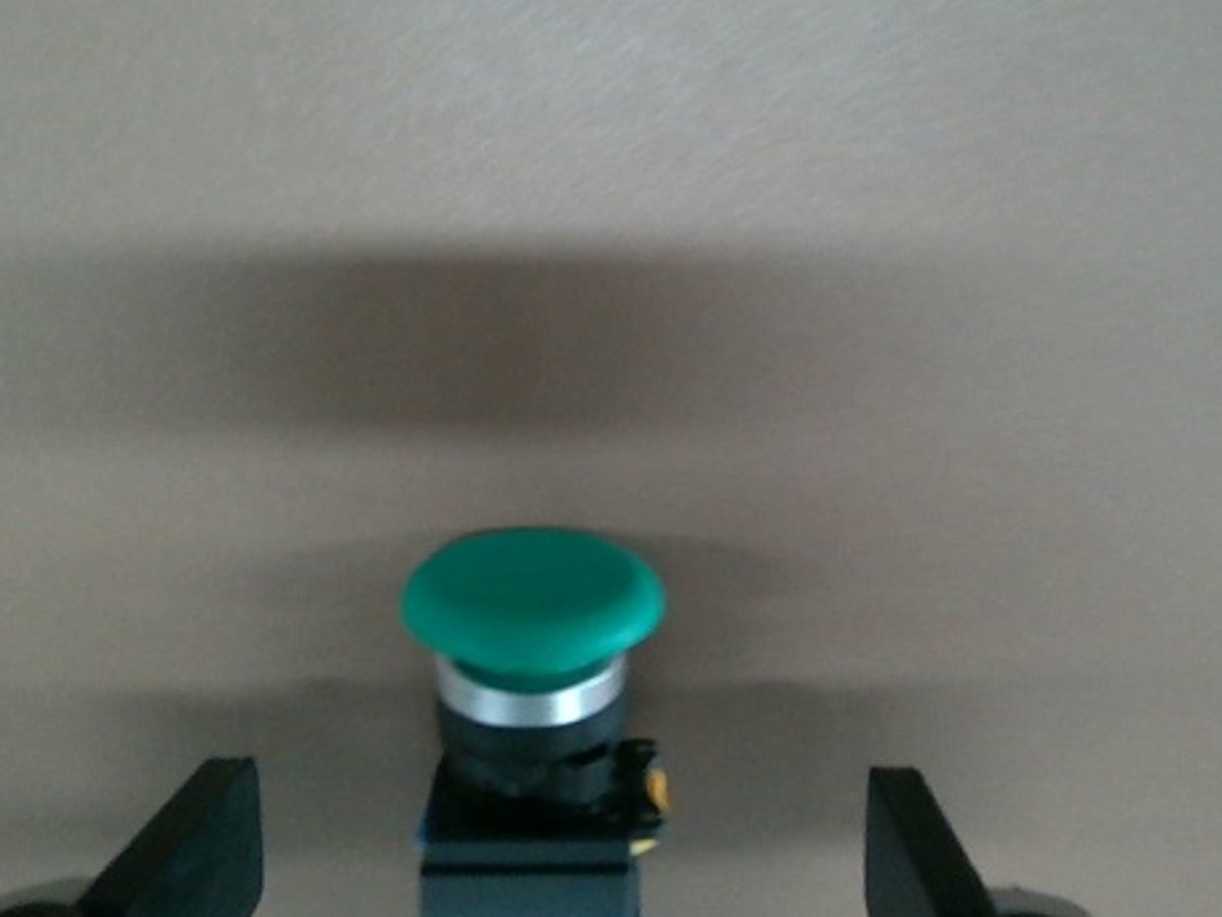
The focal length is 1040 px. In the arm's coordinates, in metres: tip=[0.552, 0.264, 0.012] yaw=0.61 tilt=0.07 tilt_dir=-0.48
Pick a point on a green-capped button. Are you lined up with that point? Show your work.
Green-capped button: at (536, 763)
Where the gripper would land: (572, 792)
Gap right in the image ≈ -0.005 m
Gap up in the image ≈ 0.011 m
Image right, in the arm's axes = (cos(yaw), sin(yaw)) = (cos(0.61), sin(0.61)) = (0.820, 0.573)
Image up, in the arm's axes = (-sin(yaw), cos(yaw)) = (-0.573, 0.820)
Move = gap right × image right + gap up × image up = -0.005 × (0.820, 0.573) + 0.011 × (-0.573, 0.820) = (-0.010, 0.006) m
Target = tip + move = (0.552, 0.264) + (-0.010, 0.006) = (0.542, 0.270) m
Distance to move = √((-0.010)² + 0.006²) = 0.012 m
Lined up (within 0.02 m)? 0.012 < 0.02, so yes
